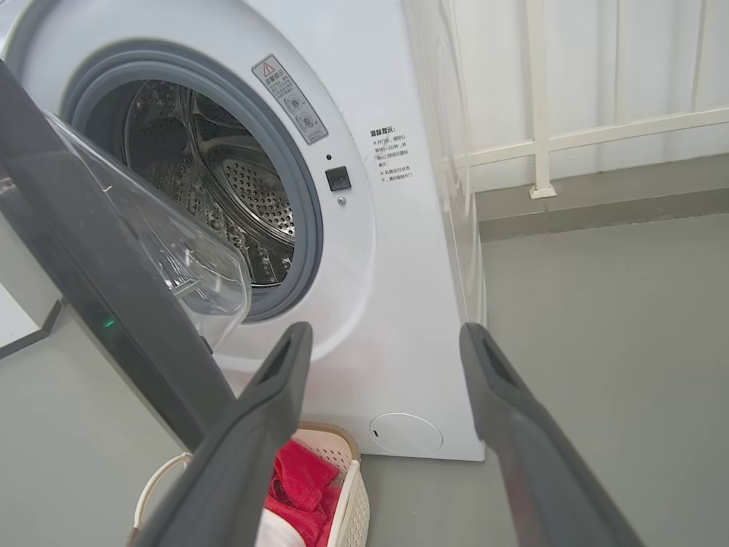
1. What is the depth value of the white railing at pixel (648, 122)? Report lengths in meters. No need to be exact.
0.88 m
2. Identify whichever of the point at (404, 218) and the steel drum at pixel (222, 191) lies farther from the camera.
the steel drum at pixel (222, 191)
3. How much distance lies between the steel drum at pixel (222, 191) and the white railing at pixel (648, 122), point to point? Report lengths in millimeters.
1016 mm
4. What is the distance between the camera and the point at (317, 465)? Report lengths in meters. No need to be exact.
0.50 m
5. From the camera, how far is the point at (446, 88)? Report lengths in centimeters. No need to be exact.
42 cm
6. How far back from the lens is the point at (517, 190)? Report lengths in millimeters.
1086 mm
